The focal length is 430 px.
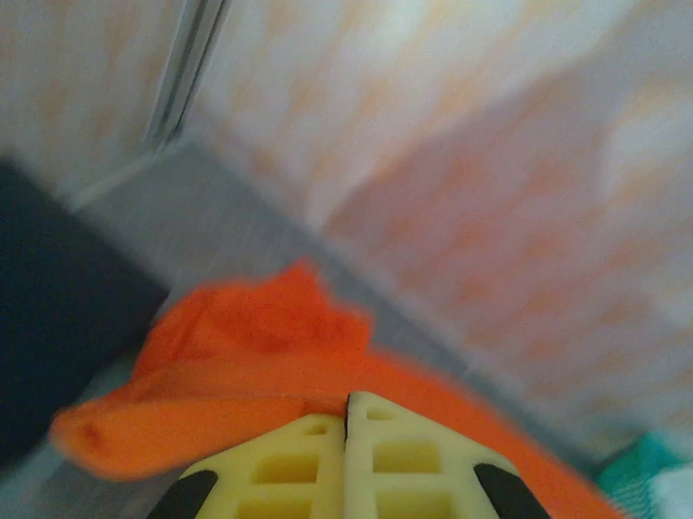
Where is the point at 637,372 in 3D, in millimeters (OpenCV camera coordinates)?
(425, 161, 605)

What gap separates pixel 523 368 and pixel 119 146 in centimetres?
68.1

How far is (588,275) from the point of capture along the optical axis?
545 millimetres

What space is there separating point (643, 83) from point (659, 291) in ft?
0.85

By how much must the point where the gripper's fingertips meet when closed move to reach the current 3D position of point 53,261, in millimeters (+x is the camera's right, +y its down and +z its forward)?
(-245, -34, 264)

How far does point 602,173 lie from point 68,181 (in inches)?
24.10

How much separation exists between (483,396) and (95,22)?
675 millimetres

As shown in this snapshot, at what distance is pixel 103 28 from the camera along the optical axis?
40.8 cm

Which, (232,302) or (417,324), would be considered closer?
(232,302)

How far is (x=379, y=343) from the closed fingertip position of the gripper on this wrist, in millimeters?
514

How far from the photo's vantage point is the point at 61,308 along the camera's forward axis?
34.4cm

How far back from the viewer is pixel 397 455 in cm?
7.1

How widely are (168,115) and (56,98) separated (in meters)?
0.19

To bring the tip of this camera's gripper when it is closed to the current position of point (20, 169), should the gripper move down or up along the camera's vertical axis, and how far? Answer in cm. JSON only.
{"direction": "up", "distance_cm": 11.7}

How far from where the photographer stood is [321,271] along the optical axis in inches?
24.02

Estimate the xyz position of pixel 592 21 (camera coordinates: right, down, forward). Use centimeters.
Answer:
(23.5, -22.4, 39.4)

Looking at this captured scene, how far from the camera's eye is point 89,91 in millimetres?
456

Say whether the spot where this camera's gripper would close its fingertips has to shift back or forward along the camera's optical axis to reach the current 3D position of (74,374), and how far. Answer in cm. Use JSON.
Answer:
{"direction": "forward", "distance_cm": 23.5}

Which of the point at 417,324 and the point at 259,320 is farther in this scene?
the point at 417,324

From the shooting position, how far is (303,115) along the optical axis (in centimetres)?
55.7

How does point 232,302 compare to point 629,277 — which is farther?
point 629,277

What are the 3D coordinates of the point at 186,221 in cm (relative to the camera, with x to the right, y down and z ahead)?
(-19.4, -5.0, 53.4)

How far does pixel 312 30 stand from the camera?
1.610 ft

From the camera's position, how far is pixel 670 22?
0.38 m

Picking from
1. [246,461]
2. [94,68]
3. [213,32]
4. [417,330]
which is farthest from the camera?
[417,330]

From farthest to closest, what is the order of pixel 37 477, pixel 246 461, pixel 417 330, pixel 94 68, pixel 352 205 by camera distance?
pixel 417 330 → pixel 352 205 → pixel 94 68 → pixel 37 477 → pixel 246 461

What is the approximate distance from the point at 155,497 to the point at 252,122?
1.505 ft
